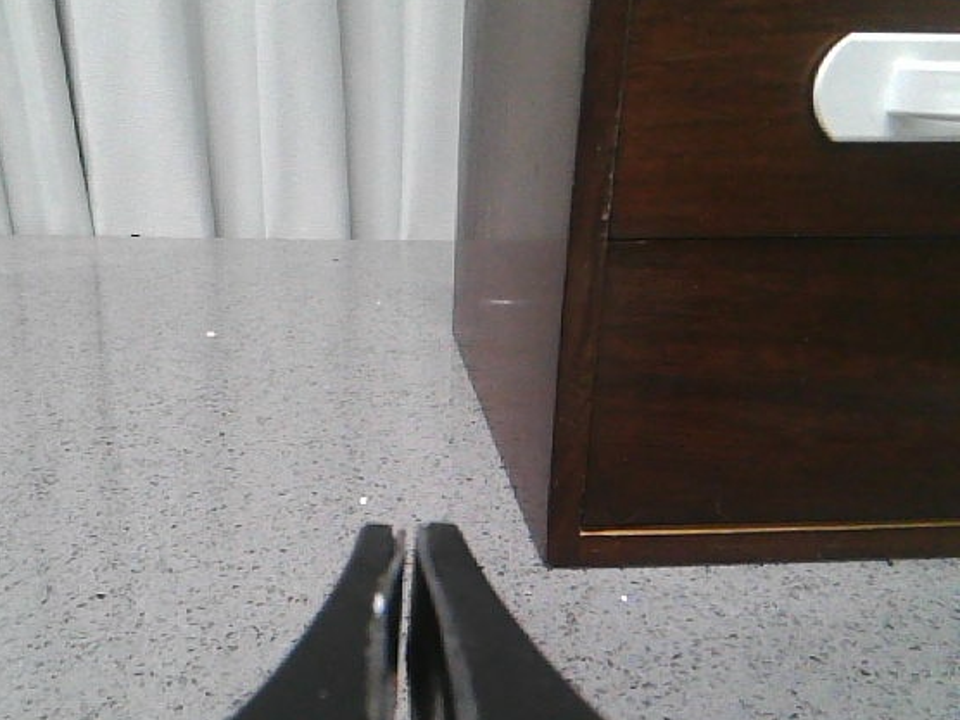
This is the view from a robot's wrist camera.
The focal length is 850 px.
In this image, the depth of the drawer seen at column 719, row 120 is roughly twenty-five centimetres.
The lateral move that lines the hand up with the drawer seen at column 719, row 120 is nine centimetres right.
